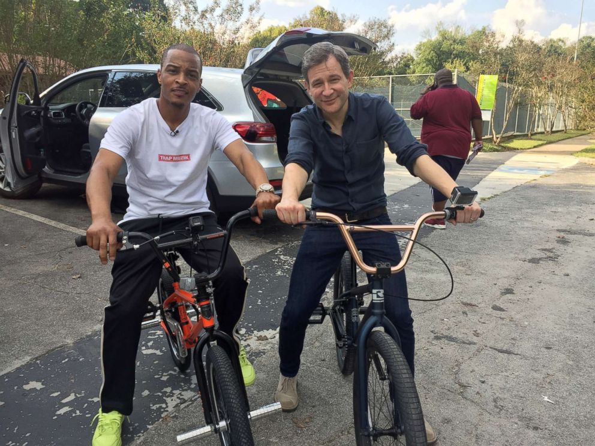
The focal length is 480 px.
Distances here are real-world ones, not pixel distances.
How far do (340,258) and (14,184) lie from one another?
5.59 meters

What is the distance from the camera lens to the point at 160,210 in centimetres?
259

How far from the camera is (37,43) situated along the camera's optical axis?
387 inches

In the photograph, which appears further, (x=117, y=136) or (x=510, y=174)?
(x=510, y=174)

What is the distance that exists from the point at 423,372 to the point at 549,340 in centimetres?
110

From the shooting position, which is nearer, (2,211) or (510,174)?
(2,211)

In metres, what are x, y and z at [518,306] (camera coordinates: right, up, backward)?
(1.85, -0.70, -4.00)

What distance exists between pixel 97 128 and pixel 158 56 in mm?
9488

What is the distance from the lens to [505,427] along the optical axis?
8.33 feet

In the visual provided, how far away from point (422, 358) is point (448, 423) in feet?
2.12

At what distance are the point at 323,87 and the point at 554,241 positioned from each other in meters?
4.68

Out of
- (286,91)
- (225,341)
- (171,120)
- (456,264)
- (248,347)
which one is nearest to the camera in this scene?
(225,341)

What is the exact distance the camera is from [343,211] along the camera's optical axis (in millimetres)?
2557

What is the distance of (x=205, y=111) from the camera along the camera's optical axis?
267 centimetres

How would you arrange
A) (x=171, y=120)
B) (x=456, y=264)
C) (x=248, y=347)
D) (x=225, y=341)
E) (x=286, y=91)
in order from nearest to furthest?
(x=225, y=341), (x=171, y=120), (x=248, y=347), (x=456, y=264), (x=286, y=91)

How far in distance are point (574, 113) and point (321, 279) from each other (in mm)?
28090

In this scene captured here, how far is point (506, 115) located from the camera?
19516mm

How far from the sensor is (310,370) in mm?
3078

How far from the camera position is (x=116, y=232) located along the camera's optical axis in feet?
6.30

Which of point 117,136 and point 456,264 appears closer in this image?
point 117,136

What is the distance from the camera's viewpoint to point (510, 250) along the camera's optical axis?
5.47 meters

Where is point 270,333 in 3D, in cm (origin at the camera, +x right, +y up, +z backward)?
(-20, -81, -354)

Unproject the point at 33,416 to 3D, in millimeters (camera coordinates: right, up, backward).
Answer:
(-1422, -1041, -2572)
